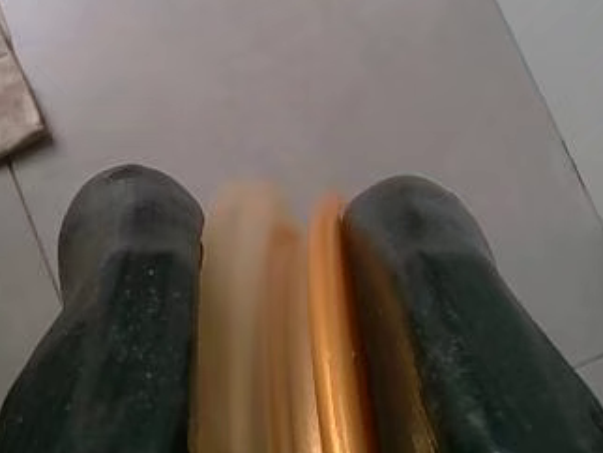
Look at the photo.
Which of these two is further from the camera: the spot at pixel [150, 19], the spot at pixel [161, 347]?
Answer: spot at pixel [150, 19]
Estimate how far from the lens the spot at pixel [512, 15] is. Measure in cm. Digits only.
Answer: 74.7
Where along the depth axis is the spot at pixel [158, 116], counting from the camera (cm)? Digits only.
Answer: 71.3
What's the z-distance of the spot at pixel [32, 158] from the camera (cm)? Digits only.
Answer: 69.3
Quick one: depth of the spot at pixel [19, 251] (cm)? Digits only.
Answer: 68.5
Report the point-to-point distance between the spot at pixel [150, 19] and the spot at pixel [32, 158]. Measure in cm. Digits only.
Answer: 17.7
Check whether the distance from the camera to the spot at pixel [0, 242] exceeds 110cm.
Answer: no
